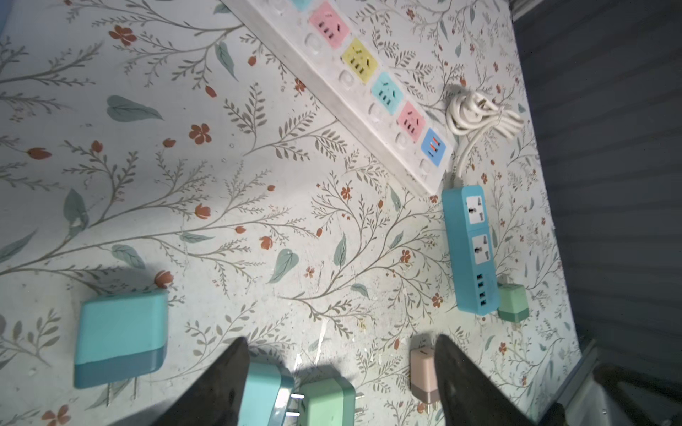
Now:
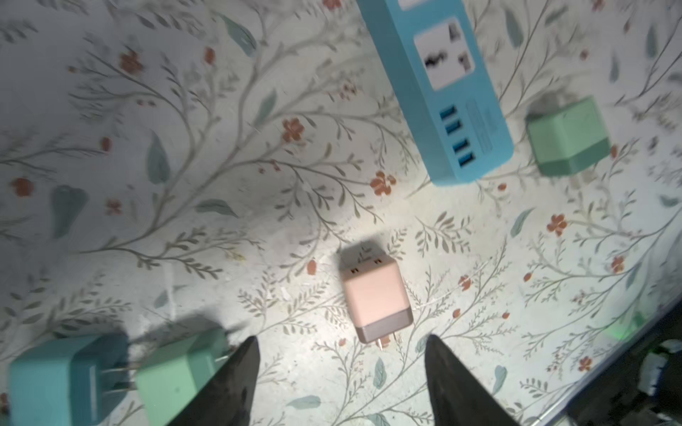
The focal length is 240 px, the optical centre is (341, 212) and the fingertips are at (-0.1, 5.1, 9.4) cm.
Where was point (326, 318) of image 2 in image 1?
[396, 383]
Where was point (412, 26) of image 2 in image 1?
[472, 232]
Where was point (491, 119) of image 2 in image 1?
[493, 286]
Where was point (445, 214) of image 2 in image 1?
[460, 327]
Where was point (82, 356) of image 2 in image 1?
[285, 381]
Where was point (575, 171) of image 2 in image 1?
[517, 321]
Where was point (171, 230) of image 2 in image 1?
[334, 297]
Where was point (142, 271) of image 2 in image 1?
[310, 321]
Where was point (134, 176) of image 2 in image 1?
[327, 256]
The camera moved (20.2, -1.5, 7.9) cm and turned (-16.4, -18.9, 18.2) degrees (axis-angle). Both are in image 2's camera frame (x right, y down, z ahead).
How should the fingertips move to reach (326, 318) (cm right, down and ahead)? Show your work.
In image 1: (396, 383)
Lens distortion: small
With the camera's turn undone = (396, 383) rotated by (16.4, 18.9, -18.2) degrees = (518, 277)
Shift in x = 518 - 326 = 192 px
Pixels from centre = 518 - 341 = 177 px
Depth = (focal length * move right - pixels from centre * move ahead) / shift = (240 * 20.2 - 177 * 7.9) / 192 = (4848 - 1398.3) / 192 = 3449.7 / 192 = 18.0 cm
Right of the camera ≈ -1.1 cm
Down from the camera ≈ 7.4 cm
Offset = (right, down, depth) - fingertips = (-1.1, 7.4, 18.0) - (-0.1, 5.1, 9.4) = (-1.0, 2.3, 8.6) cm
If I closed now, would that point be between the fingertips? no
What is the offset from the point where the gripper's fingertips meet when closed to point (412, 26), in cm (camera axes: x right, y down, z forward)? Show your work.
In image 1: (472, 232)
Lens distortion: small
With the camera's turn undone = (472, 232) rotated by (16.4, 18.9, -18.2) degrees = (600, 84)
Shift in x = 600 - 412 = 188 px
Pixels from centre = 600 - 341 = 259 px
Depth = (focal length * move right - pixels from centre * move ahead) / shift = (240 * 20.2 - 259 * 7.9) / 188 = (4848 - 2046.1) / 188 = 2801.9 / 188 = 14.9 cm
Right of the camera ≈ 4.4 cm
Down from the camera ≈ -10.9 cm
Offset = (right, down, depth) - fingertips = (4.4, -10.9, 14.9) - (-0.1, 5.1, 9.4) = (4.5, -16.0, 5.5) cm
If I closed now, would that point be between the fingertips? no
